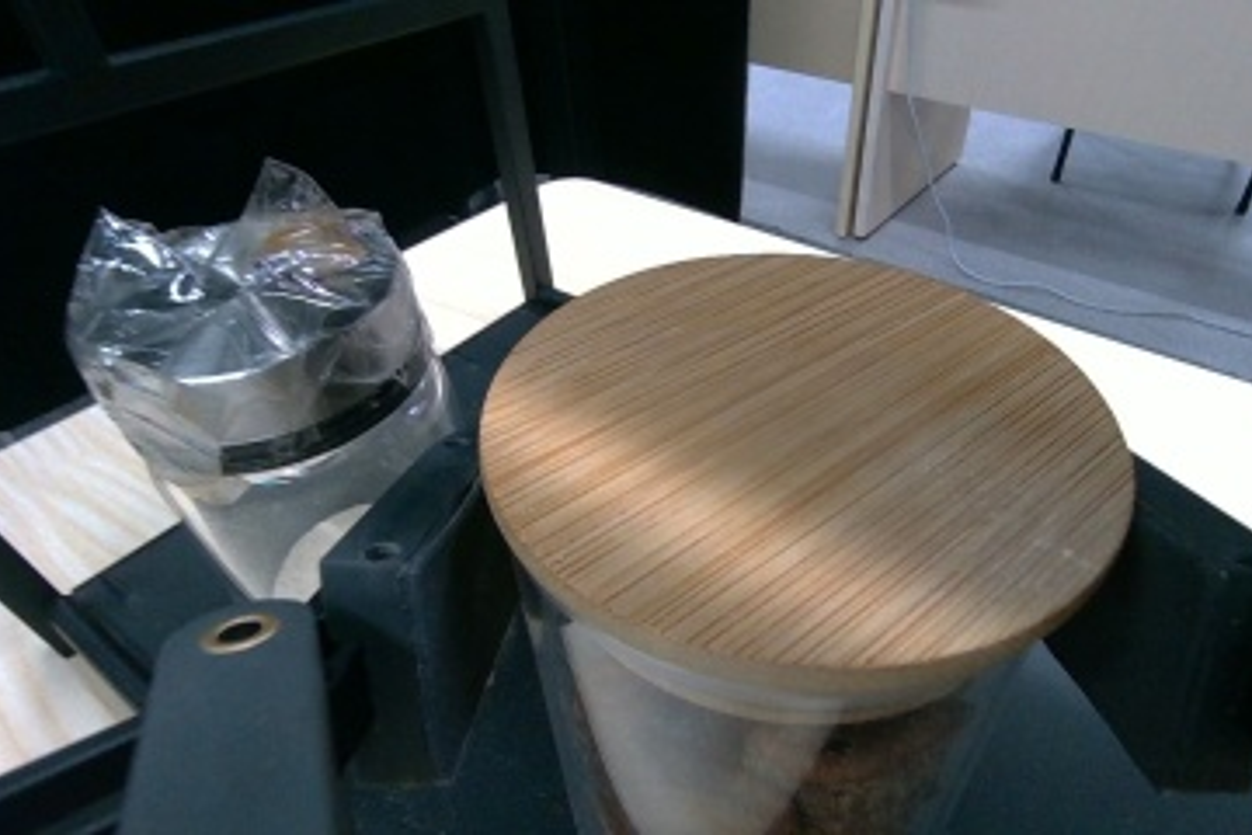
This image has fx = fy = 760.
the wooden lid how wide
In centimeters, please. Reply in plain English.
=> The wooden lid: about 6 centimetres.
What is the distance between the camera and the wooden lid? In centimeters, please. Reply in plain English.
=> Close to 7 centimetres.
